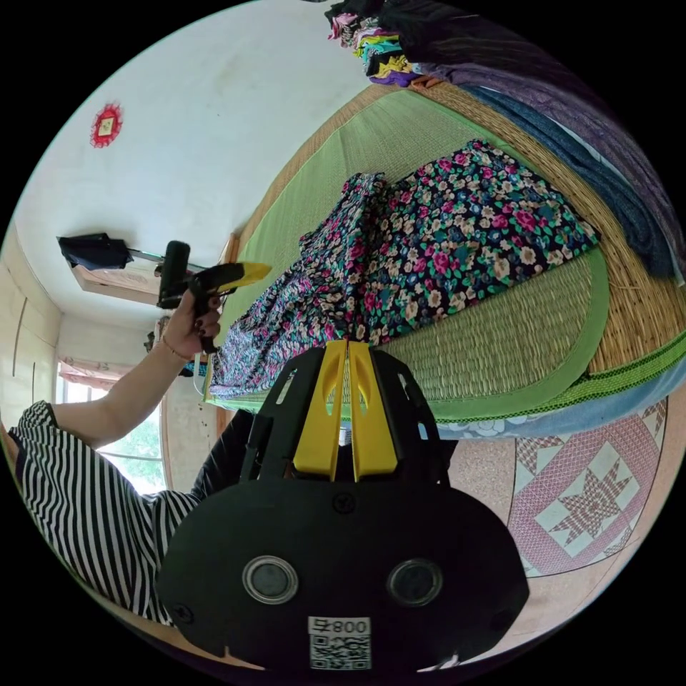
The spot at (x=461, y=345) — depth? [cm]
17.9
The spot at (x=391, y=179) or the spot at (x=505, y=286), which one's closer?
spot at (x=505, y=286)
Please verify whether the lens is less than 10 centimeters from the spot at (x=331, y=262).
nope
Report the depth difference of the spot at (x=240, y=419) with respect to the spot at (x=469, y=362). [cm]
60.7
What is the Euclidean distance between the spot at (x=461, y=345) and the spot at (x=391, y=179)? [cm]
32.4
What's the spatial distance between the spot at (x=240, y=419) and the spot at (x=346, y=249)? [cm]
81.0
How far away does the spot at (x=346, y=249) sit from the point where this was shot? [cm]
29.4
